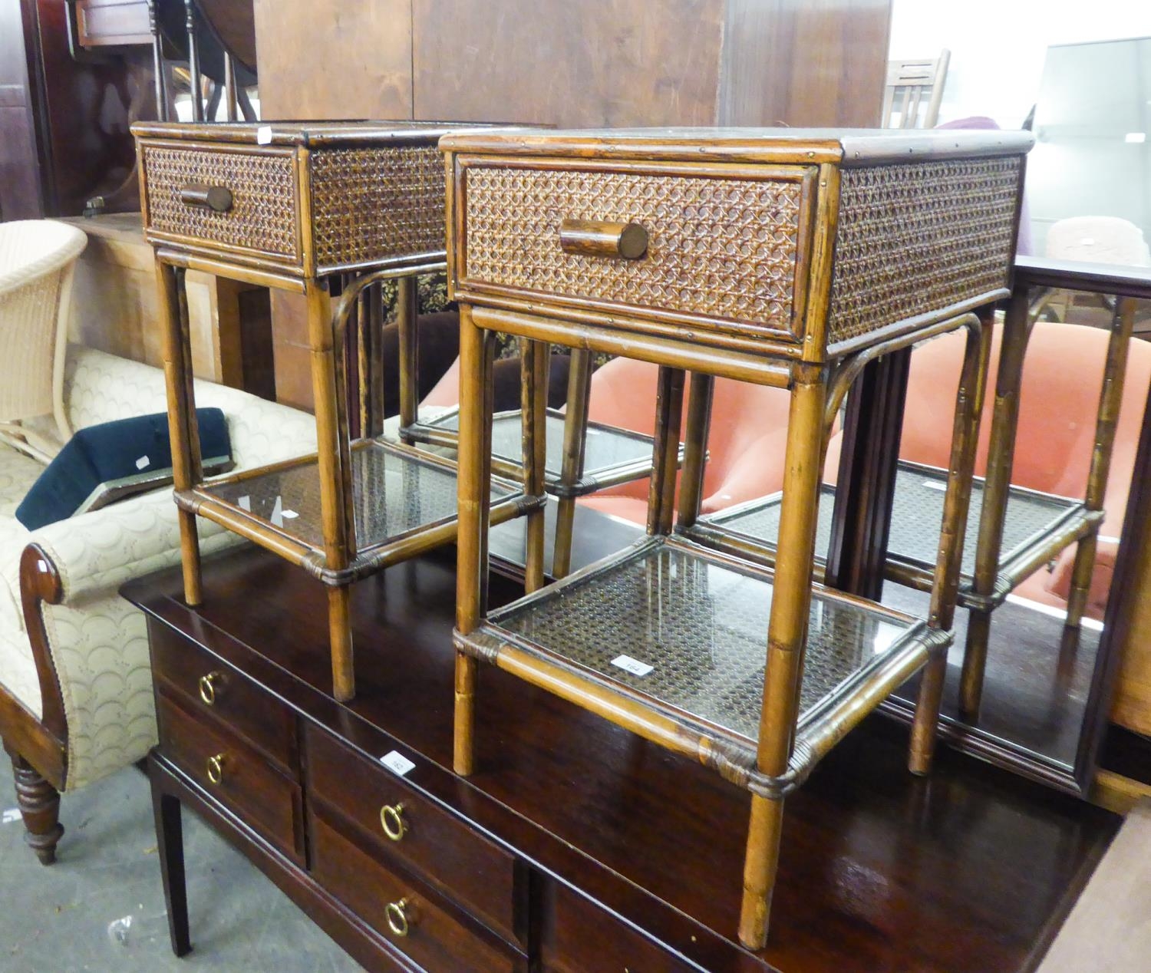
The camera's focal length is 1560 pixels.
| approx. length of the lower glass shelf near (697, 641) | 0.428 m |
| approx. length of the bamboo bedside table near (734, 313) | 0.618 m |
| approx. length of the bamboo leg near (785, 648) | 0.419 m |
| breadth of the bamboo bedside table near (734, 313) | 0.393 m |
| the bamboo leg near (785, 648) camera distance | 1.137 m |
| farther object (the lower glass shelf near (697, 641) | the bamboo bedside table near (734, 313)) | the lower glass shelf |
